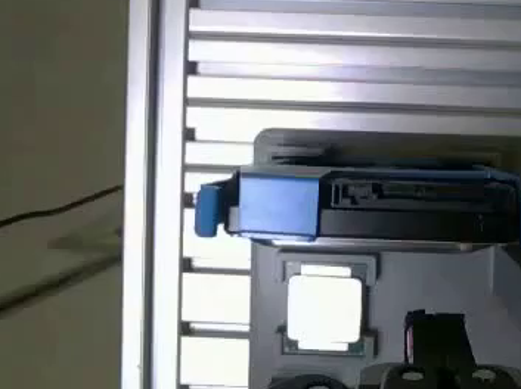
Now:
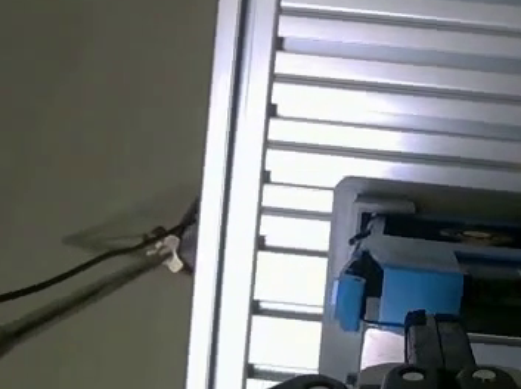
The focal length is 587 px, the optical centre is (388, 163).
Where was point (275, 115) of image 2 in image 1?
[194, 72]
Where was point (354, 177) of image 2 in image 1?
[274, 129]
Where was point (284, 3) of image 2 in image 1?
out of view
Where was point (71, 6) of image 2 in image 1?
[38, 9]
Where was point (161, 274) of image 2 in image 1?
hidden
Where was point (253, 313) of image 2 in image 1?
[184, 271]
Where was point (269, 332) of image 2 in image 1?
[201, 289]
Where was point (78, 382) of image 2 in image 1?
[69, 384]
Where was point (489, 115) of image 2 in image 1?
[404, 60]
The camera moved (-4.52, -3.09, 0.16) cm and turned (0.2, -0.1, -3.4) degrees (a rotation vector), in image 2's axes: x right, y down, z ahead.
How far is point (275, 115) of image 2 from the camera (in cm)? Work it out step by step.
In image 1: (194, 72)
Lens distortion: small
With the camera's turn undone = (194, 72) rotated by (-0.2, 0.1, 3.4) degrees = (201, 63)
Parallax in x = 201 - 275 = -74 px
Pixels from centre = 201 - 388 = -187 px
Depth = (focal length * move right - pixels from centre * move ahead) / parallax = (587 * (-4.52) - (-187) * 0.16) / (-74) = (-2653.24 - (-29.92)) / (-74) = -2623.32 / (-74) = 35.5 cm
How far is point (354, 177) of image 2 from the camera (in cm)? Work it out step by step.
In image 1: (274, 129)
Lens distortion: small
With the camera's turn undone = (274, 129) rotated by (-0.2, 0.1, 3.4) degrees = (277, 124)
Parallax in x = 277 - 354 = -77 px
Pixels from centre = 277 - 388 = -111 px
Depth = (focal length * move right - pixels from centre * move ahead) / parallax = (587 * (-4.52) - (-111) * 0.16) / (-77) = (-2653.24 - (-17.76)) / (-77) = -2635.48 / (-77) = 34.2 cm
